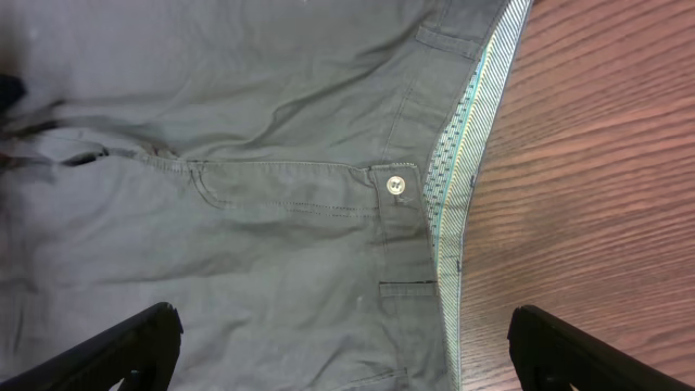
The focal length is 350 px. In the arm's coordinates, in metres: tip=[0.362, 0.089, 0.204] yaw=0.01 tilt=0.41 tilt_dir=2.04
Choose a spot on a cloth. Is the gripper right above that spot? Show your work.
Cloth: at (199, 197)
Going straight down, the gripper lands at: (393, 220)
Gap right in the image: about -0.187 m
Gap up in the image: about 0.018 m
Image right, in the arm's axes = (cos(yaw), sin(yaw)) = (cos(0.01), sin(0.01)) = (1.000, 0.010)
Image up, in the arm's axes = (-sin(yaw), cos(yaw)) = (-0.010, 1.000)
Move = gap right * image right + gap up * image up = -0.187 * (1.000, 0.010) + 0.018 * (-0.010, 1.000) = (-0.187, 0.016) m
New position = tip + move = (0.362, 0.089) + (-0.187, 0.016) = (0.175, 0.105) m
Distance to move = sqrt((-0.187)^2 + 0.016^2) = 0.188 m
Lined up (within 0.02 m)? 0.188 >= 0.02, so no
